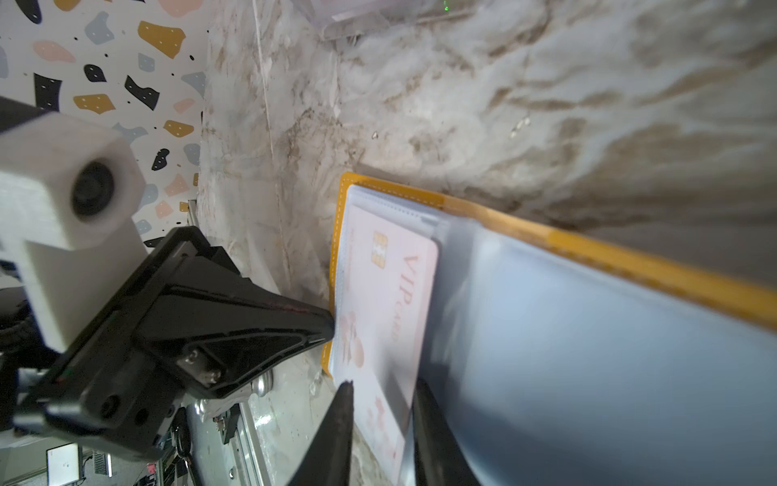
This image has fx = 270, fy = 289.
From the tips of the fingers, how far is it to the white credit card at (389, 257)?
0.045 meters
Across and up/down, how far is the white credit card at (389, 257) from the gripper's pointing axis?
right by 0.004 meters; up by 0.038 meters
